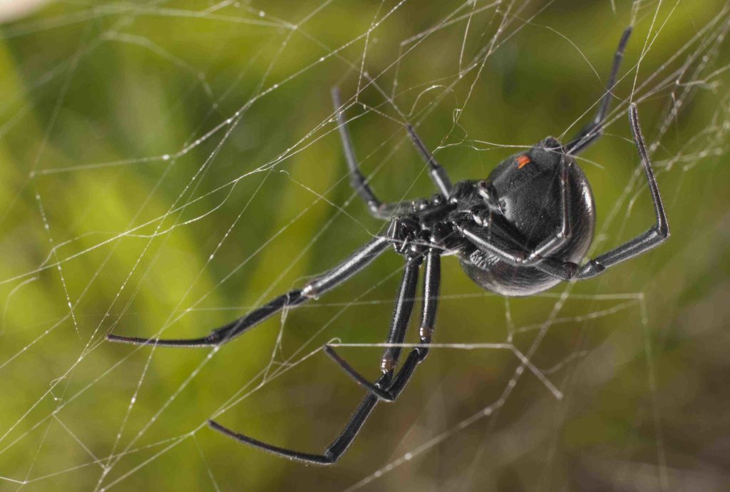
Looking through the camera, the spider at (470, 228) is about 4.9 cm away.
